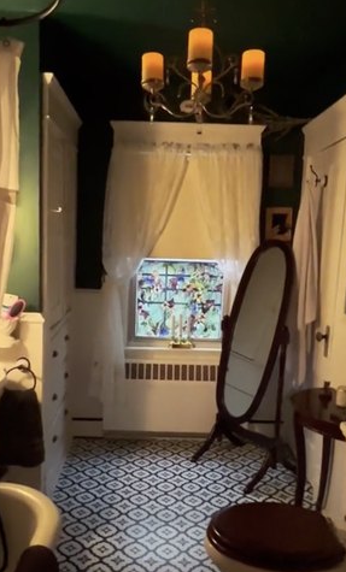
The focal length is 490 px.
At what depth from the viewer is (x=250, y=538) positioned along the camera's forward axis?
1670mm

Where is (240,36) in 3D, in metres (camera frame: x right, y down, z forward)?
(0.36, -1.34, 2.69)

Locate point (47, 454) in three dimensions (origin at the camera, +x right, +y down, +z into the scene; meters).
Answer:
(-0.71, 0.96, 2.78)

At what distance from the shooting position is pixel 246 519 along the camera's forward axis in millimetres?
1797

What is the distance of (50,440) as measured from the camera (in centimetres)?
283

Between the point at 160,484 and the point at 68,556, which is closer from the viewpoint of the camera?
the point at 68,556

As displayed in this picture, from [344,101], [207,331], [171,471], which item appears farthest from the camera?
[207,331]

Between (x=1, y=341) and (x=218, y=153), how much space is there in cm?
204

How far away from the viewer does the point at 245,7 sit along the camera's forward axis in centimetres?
235

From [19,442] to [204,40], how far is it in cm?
187

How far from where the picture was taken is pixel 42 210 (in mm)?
2525

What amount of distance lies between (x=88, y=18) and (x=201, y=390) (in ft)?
8.35

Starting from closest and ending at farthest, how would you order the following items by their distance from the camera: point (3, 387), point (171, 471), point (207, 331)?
point (3, 387), point (171, 471), point (207, 331)

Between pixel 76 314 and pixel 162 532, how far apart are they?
170 cm

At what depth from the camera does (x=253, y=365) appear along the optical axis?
328 centimetres

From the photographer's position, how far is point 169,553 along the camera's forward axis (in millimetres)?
2412

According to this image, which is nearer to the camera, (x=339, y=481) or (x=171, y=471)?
(x=339, y=481)

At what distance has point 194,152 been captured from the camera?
356 centimetres

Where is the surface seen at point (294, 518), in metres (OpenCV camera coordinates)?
(0.45, 0.86, 1.82)

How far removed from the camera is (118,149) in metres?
3.52

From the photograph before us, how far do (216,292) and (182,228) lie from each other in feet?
1.89

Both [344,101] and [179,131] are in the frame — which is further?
[179,131]

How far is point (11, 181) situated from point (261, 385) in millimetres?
2069
